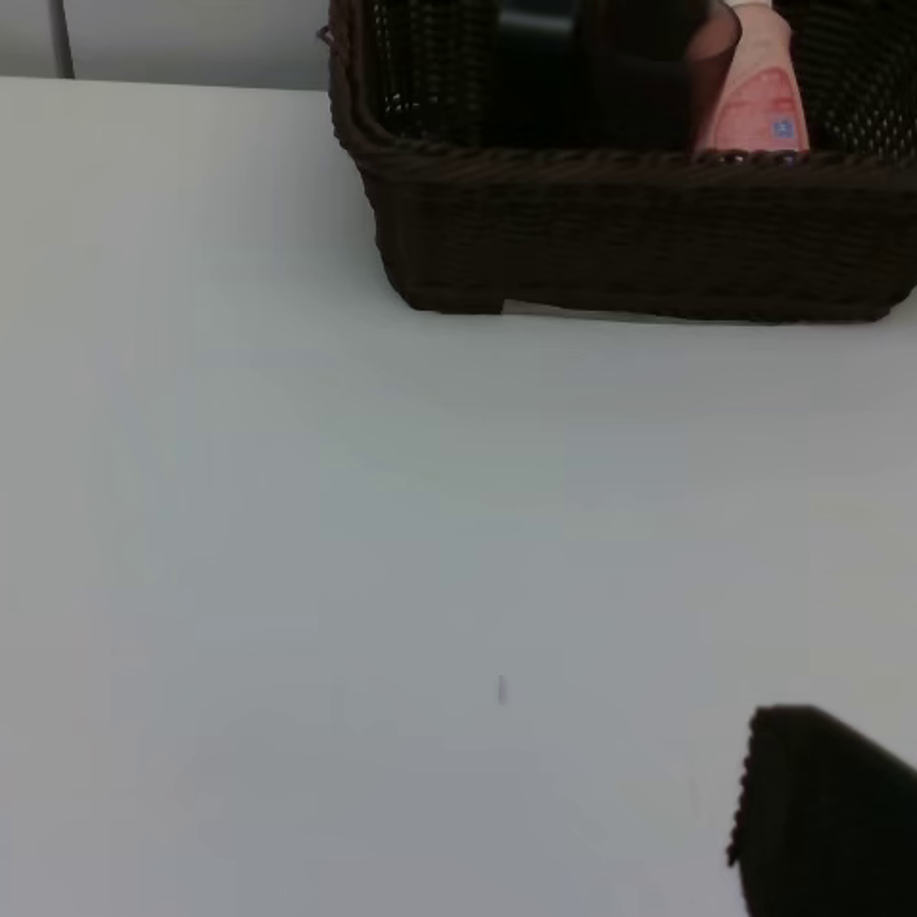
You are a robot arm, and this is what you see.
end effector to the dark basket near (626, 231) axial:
38.3 cm.
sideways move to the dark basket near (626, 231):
Right by 12.3 cm.
